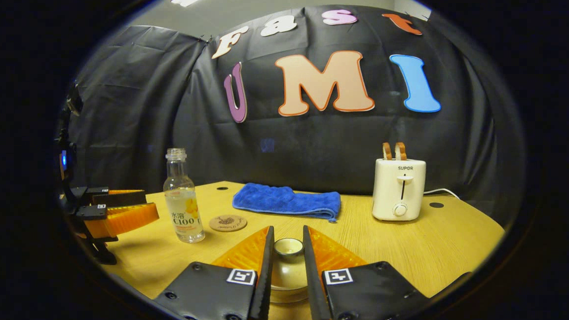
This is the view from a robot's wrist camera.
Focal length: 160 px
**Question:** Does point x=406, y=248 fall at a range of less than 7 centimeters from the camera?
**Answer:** Nope

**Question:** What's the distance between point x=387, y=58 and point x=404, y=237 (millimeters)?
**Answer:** About 711 millimeters

